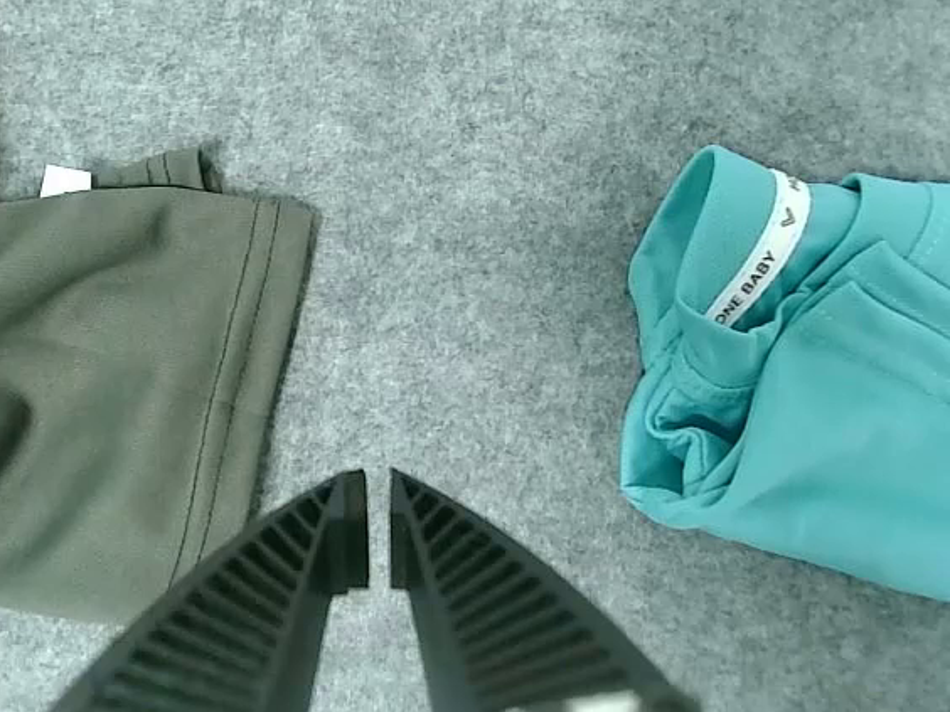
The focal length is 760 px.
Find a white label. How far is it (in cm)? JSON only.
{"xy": [787, 223], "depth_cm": 21.0}
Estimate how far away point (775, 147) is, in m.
0.238
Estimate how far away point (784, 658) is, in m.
0.240
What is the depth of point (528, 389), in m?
0.245
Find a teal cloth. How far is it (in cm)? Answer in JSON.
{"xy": [787, 433], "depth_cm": 20.4}
